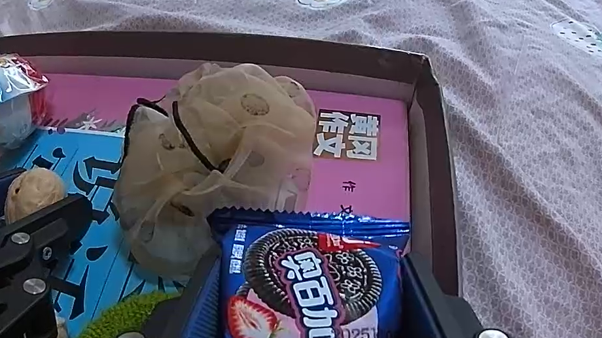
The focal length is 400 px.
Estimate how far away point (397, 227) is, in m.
0.130
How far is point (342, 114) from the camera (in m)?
0.205
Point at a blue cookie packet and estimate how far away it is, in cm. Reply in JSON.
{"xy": [312, 310], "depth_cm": 10.0}
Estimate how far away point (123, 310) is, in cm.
11.7
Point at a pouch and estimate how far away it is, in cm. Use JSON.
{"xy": [214, 160], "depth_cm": 13.7}
